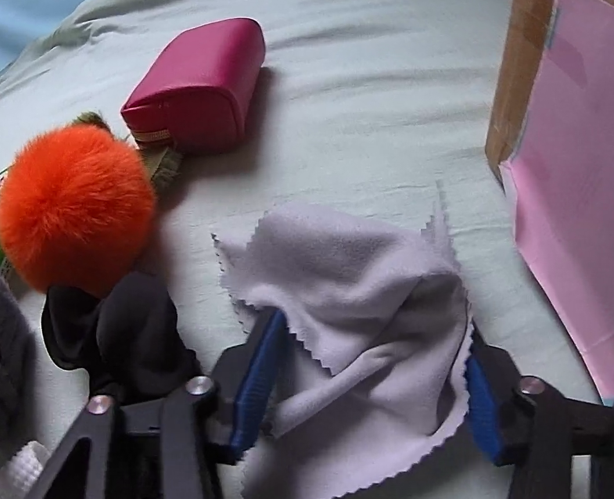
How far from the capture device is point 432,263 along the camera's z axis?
0.10m

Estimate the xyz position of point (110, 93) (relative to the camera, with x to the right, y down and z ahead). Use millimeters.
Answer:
(-171, -125, 246)

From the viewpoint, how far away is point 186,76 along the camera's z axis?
0.16 meters

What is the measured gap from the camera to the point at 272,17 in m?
0.27

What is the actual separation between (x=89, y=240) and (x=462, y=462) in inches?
5.89

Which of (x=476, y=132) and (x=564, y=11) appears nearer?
(x=564, y=11)

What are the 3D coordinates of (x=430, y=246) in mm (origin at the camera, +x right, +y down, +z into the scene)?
(38, -1, 107)

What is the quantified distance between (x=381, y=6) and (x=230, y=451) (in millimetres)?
331

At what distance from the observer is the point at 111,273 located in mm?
126

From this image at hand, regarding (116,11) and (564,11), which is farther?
(116,11)

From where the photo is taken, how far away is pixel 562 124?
3.24 inches

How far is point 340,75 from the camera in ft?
0.67

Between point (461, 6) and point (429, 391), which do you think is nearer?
point (429, 391)

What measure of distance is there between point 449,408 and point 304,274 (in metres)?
0.06

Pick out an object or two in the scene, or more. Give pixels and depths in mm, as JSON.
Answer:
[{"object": "cardboard box", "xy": [513, 74], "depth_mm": 103}, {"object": "thin lilac cloth", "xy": [356, 300], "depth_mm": 109}]

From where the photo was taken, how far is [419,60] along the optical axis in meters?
0.20

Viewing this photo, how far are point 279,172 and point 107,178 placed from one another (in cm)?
8.1

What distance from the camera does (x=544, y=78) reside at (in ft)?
0.28
